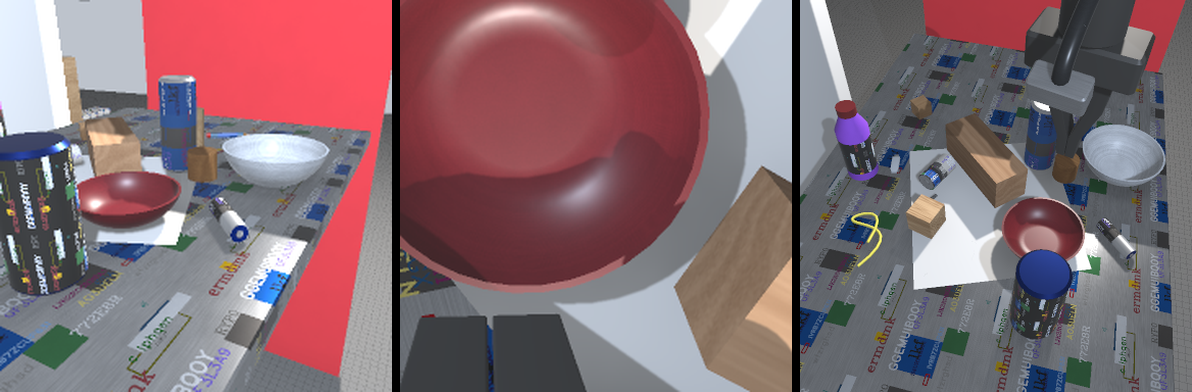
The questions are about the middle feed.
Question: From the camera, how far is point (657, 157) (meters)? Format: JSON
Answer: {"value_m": 0.351}

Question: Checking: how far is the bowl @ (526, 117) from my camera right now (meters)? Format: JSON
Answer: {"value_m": 0.354}

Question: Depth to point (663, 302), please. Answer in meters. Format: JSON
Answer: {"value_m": 0.394}

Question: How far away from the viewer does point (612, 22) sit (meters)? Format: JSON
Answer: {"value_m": 0.337}

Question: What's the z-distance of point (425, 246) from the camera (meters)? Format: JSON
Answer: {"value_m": 0.342}

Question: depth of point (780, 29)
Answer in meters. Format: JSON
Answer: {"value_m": 0.356}

